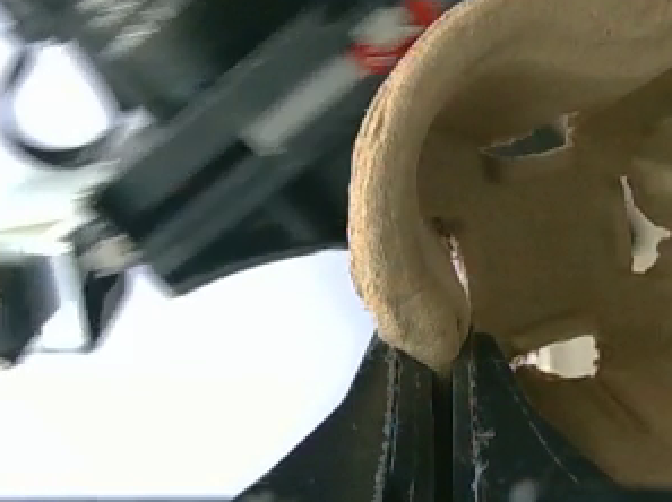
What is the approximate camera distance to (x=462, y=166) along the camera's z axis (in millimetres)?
153

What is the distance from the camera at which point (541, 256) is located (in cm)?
16.2

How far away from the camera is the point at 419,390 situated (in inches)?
4.22

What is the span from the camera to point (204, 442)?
0.817m

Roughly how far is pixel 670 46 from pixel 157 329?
0.727 meters

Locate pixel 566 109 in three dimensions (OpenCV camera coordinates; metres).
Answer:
(0.039, -0.024, 0.146)

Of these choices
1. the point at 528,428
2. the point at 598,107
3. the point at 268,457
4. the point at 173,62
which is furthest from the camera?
the point at 268,457

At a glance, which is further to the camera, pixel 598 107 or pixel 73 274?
pixel 73 274

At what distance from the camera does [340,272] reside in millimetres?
821

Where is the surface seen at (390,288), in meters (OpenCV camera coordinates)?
(0.008, 0.005, 0.120)

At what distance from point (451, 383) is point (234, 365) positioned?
72.1cm

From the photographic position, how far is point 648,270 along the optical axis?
16.9 centimetres

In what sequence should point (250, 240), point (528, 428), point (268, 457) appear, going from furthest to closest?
point (268, 457), point (250, 240), point (528, 428)

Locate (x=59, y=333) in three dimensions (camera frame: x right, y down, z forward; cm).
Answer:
(-7.3, 2.2, 25.3)

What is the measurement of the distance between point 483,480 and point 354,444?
0.016m

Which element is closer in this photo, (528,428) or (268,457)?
(528,428)

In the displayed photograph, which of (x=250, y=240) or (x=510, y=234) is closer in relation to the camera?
(x=510, y=234)

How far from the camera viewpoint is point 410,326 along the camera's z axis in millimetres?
121

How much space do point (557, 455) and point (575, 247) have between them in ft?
0.283

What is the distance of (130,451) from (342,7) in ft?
2.285

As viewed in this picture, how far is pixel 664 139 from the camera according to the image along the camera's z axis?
16.3cm

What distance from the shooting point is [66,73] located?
0.849m
